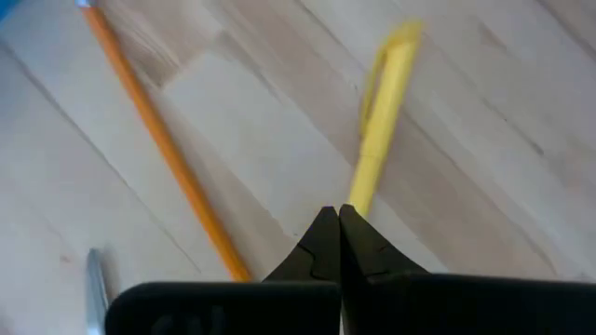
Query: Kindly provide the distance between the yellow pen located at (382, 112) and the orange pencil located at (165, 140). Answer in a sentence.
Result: The vector from the yellow pen located at (382, 112) to the orange pencil located at (165, 140) has a length of 10.3 centimeters.
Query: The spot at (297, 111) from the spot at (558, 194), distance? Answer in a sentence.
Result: Measured in 3D, the distance from the spot at (297, 111) to the spot at (558, 194) is 11.9 centimeters.
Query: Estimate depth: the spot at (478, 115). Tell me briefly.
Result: The depth of the spot at (478, 115) is 13.3 centimeters.
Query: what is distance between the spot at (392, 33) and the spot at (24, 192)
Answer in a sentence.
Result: The Euclidean distance from the spot at (392, 33) to the spot at (24, 192) measures 19.9 centimeters.
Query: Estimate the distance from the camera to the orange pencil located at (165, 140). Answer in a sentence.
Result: In this image, the depth of the orange pencil located at (165, 140) is roughly 14.6 centimeters.
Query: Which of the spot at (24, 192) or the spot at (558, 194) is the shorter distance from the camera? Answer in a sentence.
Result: In the depth comparison of the spot at (24, 192) and the spot at (558, 194), the closer one is the spot at (558, 194).
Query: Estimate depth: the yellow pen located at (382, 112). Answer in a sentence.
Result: By my estimate, the yellow pen located at (382, 112) is 13.5 centimeters from the camera.
